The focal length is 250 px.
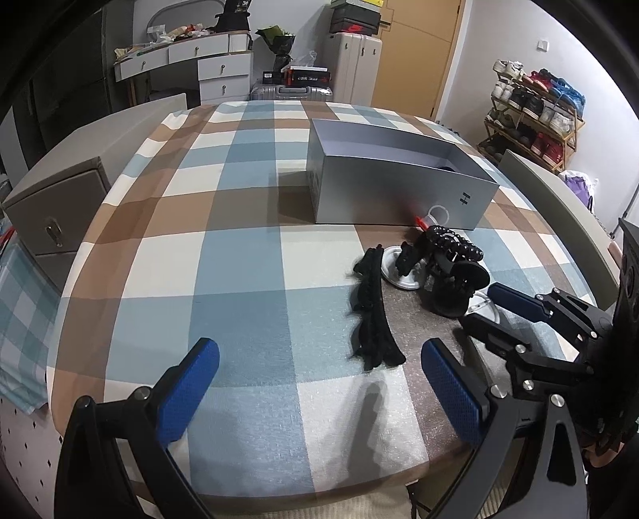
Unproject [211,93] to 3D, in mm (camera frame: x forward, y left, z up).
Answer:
(1163, 708, 1166)

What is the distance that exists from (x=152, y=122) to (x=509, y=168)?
0.762 m

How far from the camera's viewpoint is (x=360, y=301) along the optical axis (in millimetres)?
159

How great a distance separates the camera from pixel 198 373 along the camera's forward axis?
0.088 metres

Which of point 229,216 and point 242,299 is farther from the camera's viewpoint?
point 229,216

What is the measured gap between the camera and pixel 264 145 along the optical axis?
0.994ft

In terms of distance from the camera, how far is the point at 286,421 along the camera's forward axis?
11.1cm

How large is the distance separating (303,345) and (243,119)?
430mm

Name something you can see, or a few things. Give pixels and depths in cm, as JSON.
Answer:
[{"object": "checked tablecloth", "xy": [240, 280], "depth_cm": 16.4}]

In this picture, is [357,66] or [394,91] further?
[394,91]

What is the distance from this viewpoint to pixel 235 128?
1.136 feet

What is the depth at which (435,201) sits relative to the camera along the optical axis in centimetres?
20.1

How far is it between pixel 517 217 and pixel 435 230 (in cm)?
24.4

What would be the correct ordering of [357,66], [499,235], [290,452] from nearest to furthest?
[290,452], [499,235], [357,66]

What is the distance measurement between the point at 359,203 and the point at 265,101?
486 mm

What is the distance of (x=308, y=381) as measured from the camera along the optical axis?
127mm

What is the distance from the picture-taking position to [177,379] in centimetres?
7.4

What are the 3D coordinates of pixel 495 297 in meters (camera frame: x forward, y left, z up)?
(0.167, -0.147, -0.020)
